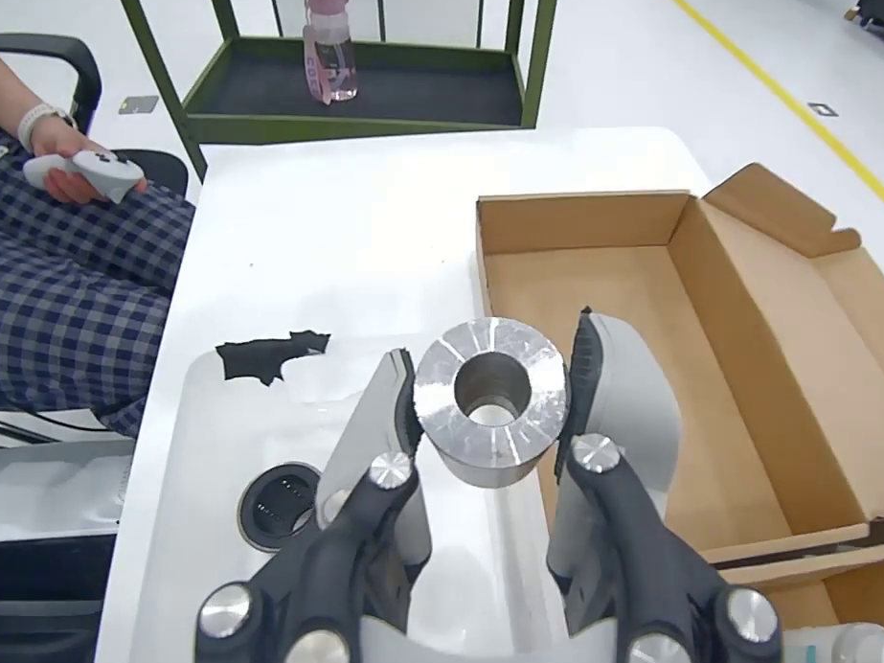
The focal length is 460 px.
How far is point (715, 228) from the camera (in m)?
0.406
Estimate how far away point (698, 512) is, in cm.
32.8
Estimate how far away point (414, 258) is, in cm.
45.8
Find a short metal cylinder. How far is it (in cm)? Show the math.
Pixel: (492, 379)
Endpoints: (449, 330), (538, 459)
Size in the image = sqrt((538 - 449)^2 + (459 - 330)^2) = 157 px
Actual size ≈ 3.9 cm
Distance = focal length * actual size / size in the image = 460 * 3.9 / 157 = 11.4 cm
